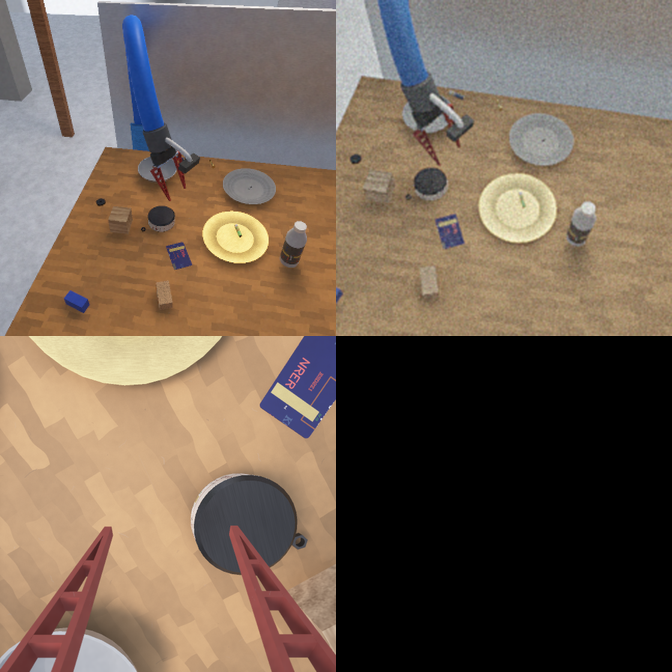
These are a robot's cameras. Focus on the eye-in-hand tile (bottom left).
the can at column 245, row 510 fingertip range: 0.08 m
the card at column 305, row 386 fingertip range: 0.18 m
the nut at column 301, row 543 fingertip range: 0.16 m
